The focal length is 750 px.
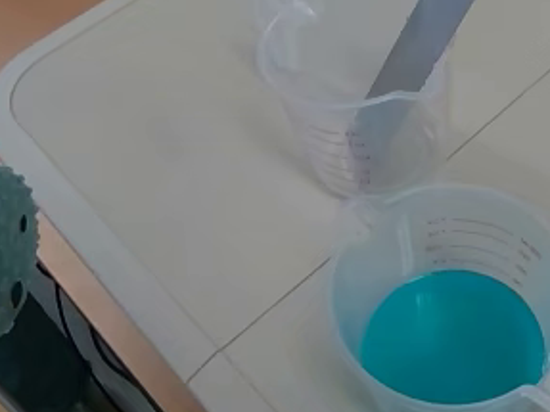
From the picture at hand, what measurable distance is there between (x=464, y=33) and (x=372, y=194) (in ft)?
0.437

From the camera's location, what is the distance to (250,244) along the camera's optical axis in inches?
15.79

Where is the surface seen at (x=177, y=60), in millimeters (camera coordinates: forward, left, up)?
(491, 60, 93)

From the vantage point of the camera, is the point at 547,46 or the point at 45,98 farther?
the point at 45,98

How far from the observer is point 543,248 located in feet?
0.917

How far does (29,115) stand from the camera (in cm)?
48.9

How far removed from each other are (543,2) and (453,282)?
224mm

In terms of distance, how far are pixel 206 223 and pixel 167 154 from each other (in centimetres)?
5.7

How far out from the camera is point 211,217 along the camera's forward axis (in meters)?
0.417

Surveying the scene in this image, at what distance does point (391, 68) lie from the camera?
379 mm

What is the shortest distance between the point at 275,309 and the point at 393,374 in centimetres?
7.5

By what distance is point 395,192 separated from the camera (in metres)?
0.397

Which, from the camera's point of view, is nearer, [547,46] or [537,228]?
[537,228]

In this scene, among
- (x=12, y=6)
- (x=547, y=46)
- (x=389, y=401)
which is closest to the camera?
(x=389, y=401)

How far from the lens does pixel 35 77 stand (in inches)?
19.97

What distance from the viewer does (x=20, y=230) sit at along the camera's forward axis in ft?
0.371

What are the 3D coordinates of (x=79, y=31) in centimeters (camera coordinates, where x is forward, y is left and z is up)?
(52.3, 12.7, 11.6)

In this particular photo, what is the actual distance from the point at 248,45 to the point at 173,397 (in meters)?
0.228

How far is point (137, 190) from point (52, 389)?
37.19 inches

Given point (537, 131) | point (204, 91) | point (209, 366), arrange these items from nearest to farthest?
point (209, 366) → point (537, 131) → point (204, 91)

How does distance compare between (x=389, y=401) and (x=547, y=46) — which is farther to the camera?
(x=547, y=46)

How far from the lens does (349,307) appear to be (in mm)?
310

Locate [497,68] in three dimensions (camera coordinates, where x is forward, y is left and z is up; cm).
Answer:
(42.9, -13.1, 8.2)
